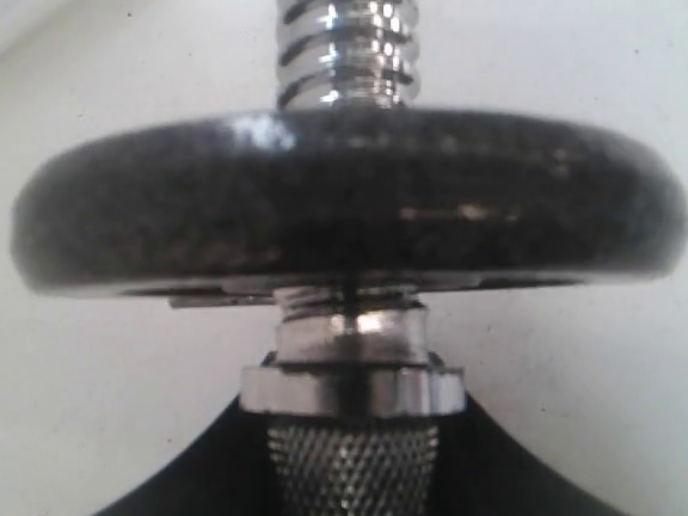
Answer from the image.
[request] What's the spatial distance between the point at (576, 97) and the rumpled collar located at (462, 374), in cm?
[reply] I can't find the rumpled collar in this picture.
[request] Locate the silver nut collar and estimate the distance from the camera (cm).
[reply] (352, 386), 7.6cm
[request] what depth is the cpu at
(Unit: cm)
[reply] I don't see any cpu in this image.
